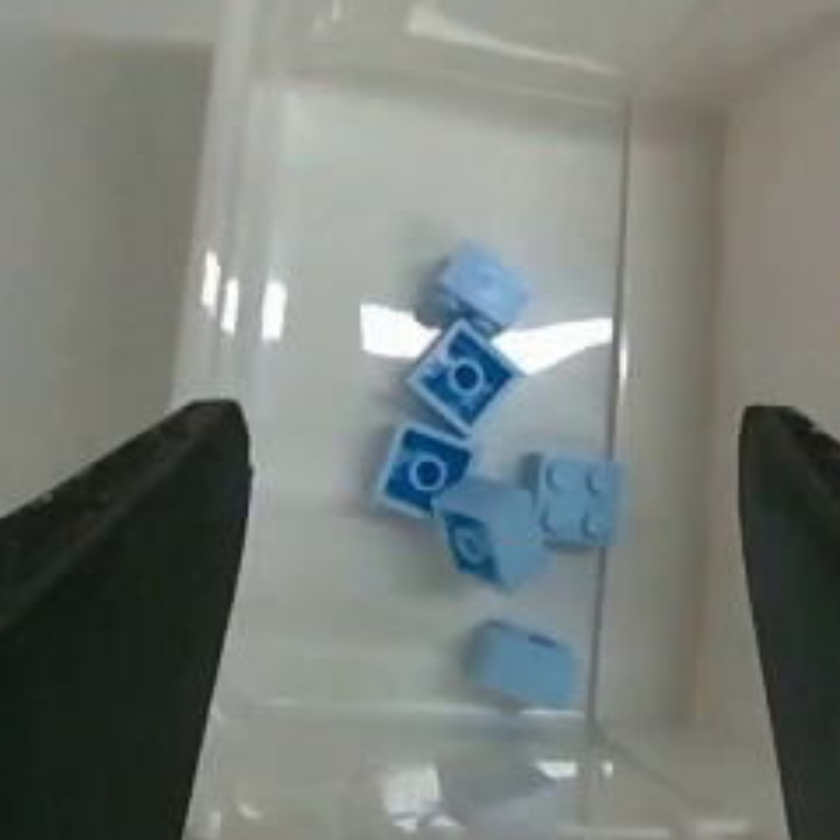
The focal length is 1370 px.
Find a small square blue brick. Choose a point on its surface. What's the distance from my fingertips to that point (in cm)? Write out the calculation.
Where the fingertips would meet: pixel (510, 435), depth ≈ 14.9 cm
Small square blue brick: pixel (523, 666), depth ≈ 24.9 cm
Ahead = object depth − fingertip depth = 24.9 − 14.9 = 10.0 cm
Right of the fingertips ≈ -0.2 cm
Down from the fingertips ≈ 5.3 cm
Straight-line distance = √(ahead² + right² + down²) = √(10.0² + (-0.2)² + 5.3²) = 11.3 cm
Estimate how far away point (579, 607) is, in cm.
25.8
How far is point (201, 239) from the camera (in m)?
0.162
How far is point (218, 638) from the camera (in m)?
0.134
